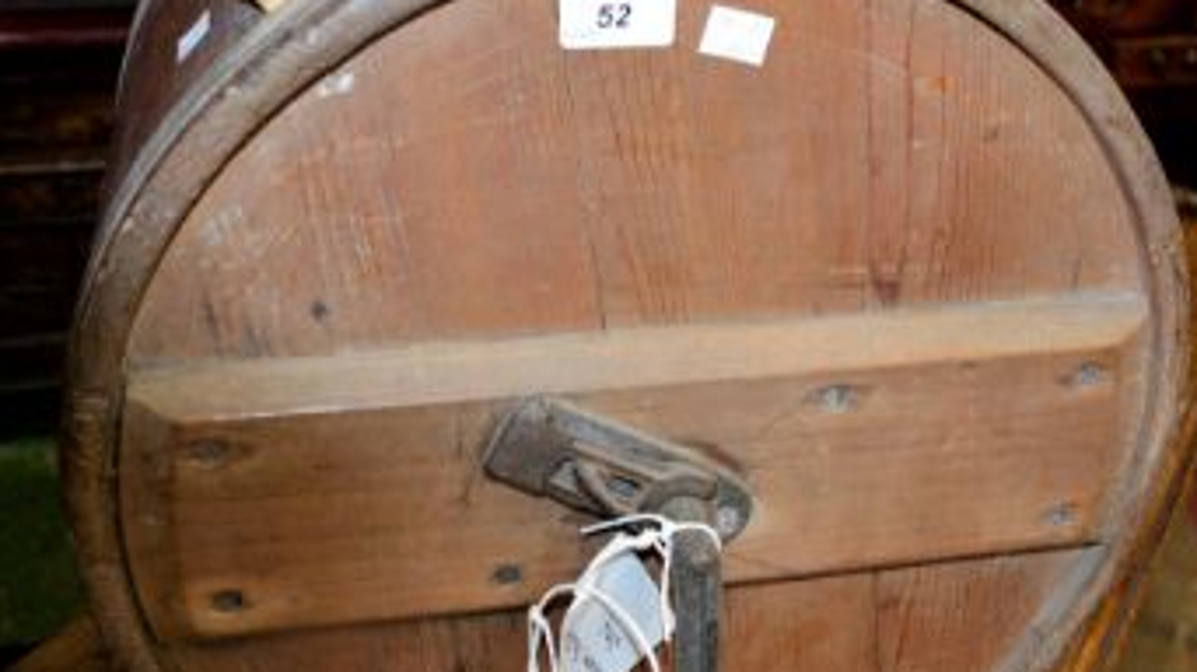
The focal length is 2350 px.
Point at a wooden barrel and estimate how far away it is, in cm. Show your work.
Location: (652, 288)
Edges: (75, 509), (1167, 204)
Apparent size = sqrt((1167 - 75)^2 + (509 - 204)^2) = 1134 px
Physical size ≈ 45.3 cm
Depth = focal length * physical size / apparent size = 2350 * 45.3 / 1134 = 93.9 cm
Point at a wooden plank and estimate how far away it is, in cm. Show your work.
Location: (740, 393)
Edges: (131, 505), (1118, 407)
Apparent size = sqrt((1118 - 131)^2 + (505 - 407)^2) = 992 px
Physical size ≈ 40.3 cm
Depth = focal length * physical size / apparent size = 2350 * 40.3 / 992 = 95.5 cm
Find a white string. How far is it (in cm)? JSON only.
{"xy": [547, 645], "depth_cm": 99.9}
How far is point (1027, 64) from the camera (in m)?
0.939
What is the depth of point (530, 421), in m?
0.931
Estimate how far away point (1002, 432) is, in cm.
100.4
